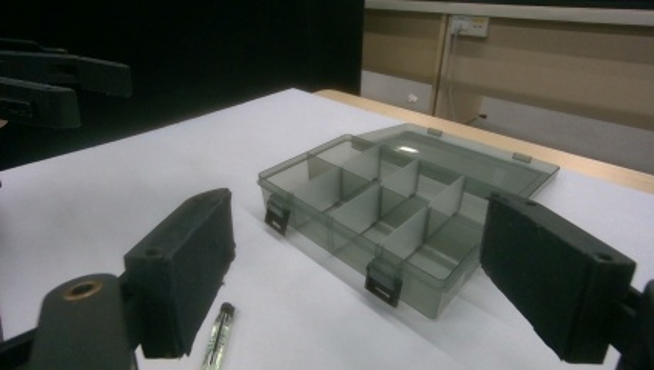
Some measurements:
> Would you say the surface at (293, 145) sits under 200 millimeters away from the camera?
nope
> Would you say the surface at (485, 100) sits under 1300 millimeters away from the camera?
nope
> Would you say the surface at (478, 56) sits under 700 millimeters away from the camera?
nope
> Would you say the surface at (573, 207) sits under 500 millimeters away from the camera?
yep
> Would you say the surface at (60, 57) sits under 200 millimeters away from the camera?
nope
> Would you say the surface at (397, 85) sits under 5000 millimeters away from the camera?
yep
